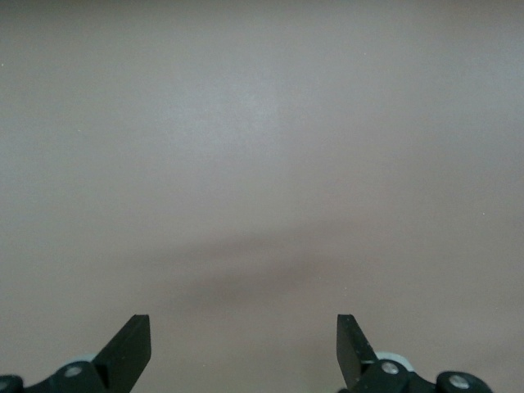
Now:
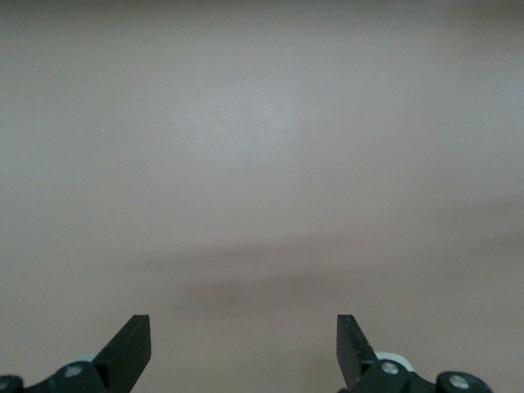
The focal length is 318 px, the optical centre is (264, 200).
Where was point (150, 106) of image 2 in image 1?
[127, 102]
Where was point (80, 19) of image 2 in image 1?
[45, 14]
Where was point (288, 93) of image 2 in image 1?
[269, 81]
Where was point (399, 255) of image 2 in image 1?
[393, 239]
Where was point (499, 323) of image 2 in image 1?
[496, 301]
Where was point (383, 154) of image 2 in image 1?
[371, 138]
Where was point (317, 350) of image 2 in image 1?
[315, 340]
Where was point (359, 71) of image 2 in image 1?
[340, 54]
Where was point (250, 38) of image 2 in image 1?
[226, 25]
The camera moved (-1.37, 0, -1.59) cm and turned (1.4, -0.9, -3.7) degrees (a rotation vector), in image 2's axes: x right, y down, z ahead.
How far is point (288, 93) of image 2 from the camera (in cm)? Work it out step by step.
Match in image 1: (269, 81)
Lens distortion: small
With the camera's turn undone = (269, 81) rotated by (-1.4, 0.9, 3.7) degrees = (281, 90)
Parallax in x = 281 - 288 = -7 px, too small to triangulate
Estimated depth: about 62.9 cm
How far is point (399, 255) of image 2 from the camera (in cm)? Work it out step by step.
Match in image 1: (393, 239)
Lens distortion: small
With the camera's turn undone = (393, 239) rotated by (-1.4, 0.9, 3.7) degrees = (396, 256)
Parallax in x = 396 - 399 = -3 px, too small to triangulate
Estimated depth: about 67.6 cm
